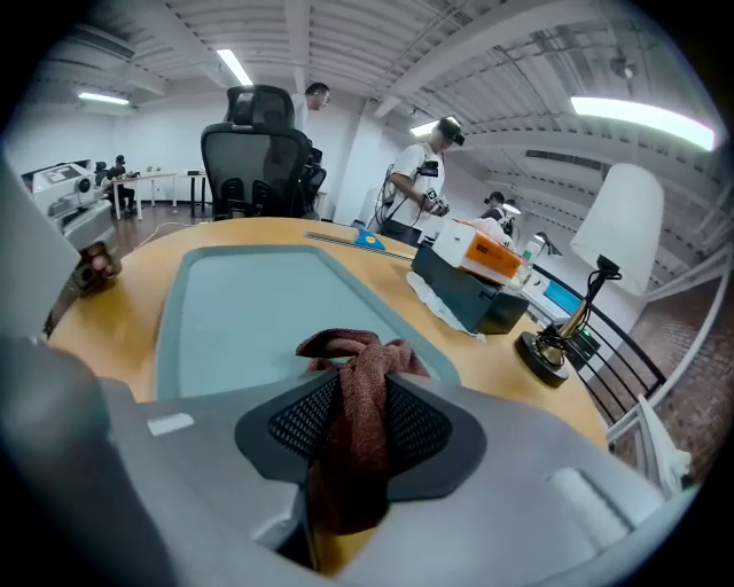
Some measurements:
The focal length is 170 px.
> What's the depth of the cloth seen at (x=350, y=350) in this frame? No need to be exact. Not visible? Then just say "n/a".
0.12 m
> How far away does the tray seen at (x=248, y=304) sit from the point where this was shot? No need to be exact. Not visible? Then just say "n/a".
0.18 m
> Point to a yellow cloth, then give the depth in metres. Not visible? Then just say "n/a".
n/a
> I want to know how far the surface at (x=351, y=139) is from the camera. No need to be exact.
3.01 m
